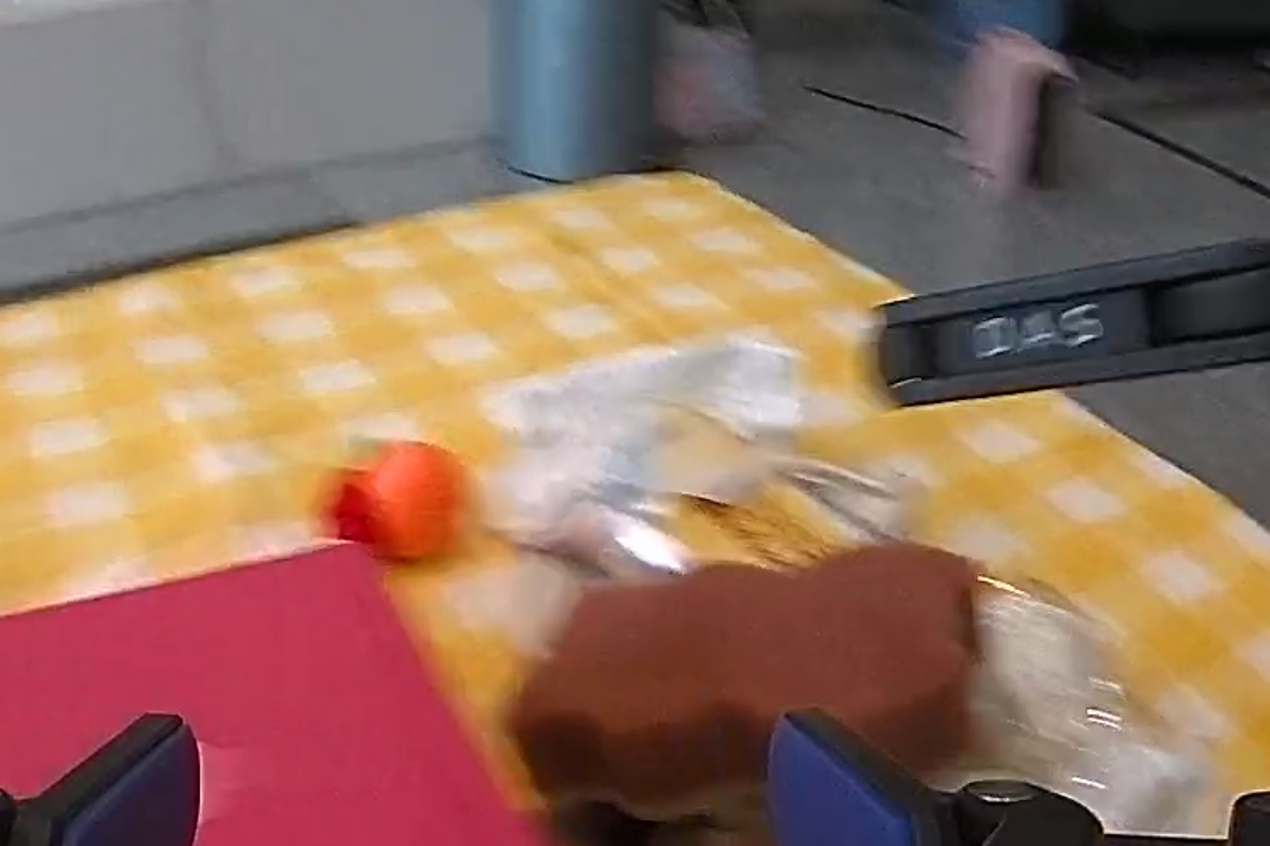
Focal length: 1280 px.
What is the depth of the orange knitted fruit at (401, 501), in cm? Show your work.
Real span: about 4.8 cm
Opposite edges: (329, 501), (464, 501)
Span in the image = 464 - 329 = 135 px
Depth = focal length * real span / span in the image = 1280 * 4.8 / 135 = 45.5 cm
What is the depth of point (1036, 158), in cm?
185.6
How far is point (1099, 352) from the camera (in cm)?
20.6
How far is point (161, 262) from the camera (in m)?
1.616
